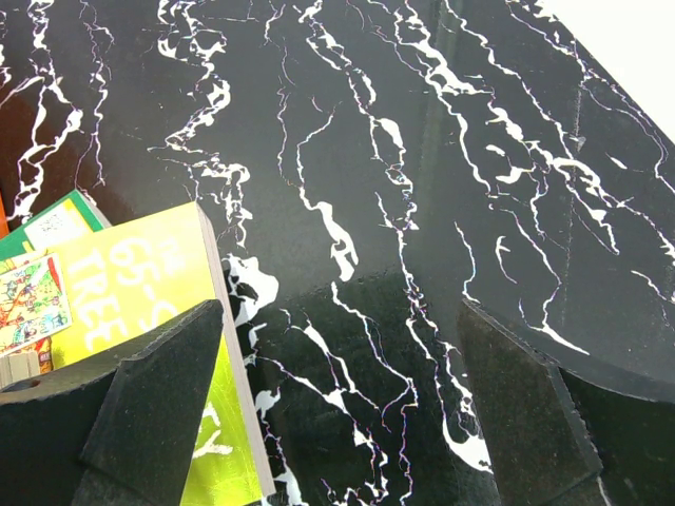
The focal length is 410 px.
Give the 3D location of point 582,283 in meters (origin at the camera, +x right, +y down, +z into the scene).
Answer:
(0.124, 0.013, 0.211)

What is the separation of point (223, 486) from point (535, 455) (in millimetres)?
109

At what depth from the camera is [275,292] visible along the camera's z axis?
221mm

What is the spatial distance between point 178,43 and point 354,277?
24.5 cm

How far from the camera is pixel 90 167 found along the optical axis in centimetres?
27.1

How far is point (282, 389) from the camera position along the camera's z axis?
0.651 feet

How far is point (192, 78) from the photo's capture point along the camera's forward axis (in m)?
0.302

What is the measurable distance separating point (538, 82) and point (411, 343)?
200mm

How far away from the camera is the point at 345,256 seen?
0.746ft

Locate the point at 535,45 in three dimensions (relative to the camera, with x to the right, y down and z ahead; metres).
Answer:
(0.138, -0.150, 0.290)

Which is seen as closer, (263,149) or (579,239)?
(579,239)

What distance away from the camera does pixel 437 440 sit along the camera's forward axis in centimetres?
18.4

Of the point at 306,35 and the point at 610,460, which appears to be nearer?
the point at 610,460

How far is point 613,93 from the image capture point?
0.266m

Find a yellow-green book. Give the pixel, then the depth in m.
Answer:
[148,306], 0.170 m

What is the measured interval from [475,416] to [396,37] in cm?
26.5

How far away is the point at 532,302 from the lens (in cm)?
20.8

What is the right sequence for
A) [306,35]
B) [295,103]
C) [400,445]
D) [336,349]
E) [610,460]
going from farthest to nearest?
[306,35] > [295,103] > [336,349] > [400,445] > [610,460]
